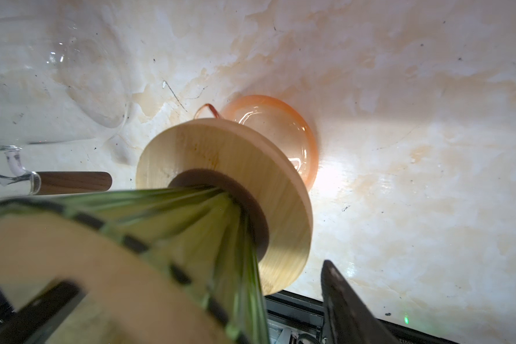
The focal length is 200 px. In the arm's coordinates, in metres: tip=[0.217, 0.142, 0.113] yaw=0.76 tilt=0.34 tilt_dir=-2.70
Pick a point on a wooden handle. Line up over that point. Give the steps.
Wooden handle: pixel (59, 182)
Spot straight below the gripper: (271, 265)
Error right in the image ≈ -0.222 m
Error up in the image ≈ -0.004 m
Image right, in the arm's axes = (cos(yaw), sin(yaw)) = (cos(0.76), sin(0.76)) = (0.725, 0.689)
Image up, in the arm's axes = (-sin(yaw), cos(yaw)) = (-0.689, 0.725)
Move = error right * image right + error up * image up = -0.222 * (0.725, 0.689) + (-0.004) * (-0.689, 0.725) = (-0.158, -0.156) m
New position = tip + move = (0.217, 0.142) + (-0.158, -0.156) = (0.059, -0.014) m
Length of the move = sqrt((-0.158)^2 + (-0.156)^2) = 0.222 m
Lined up before moving (within 0.02 m)? 0.222 >= 0.02, so no
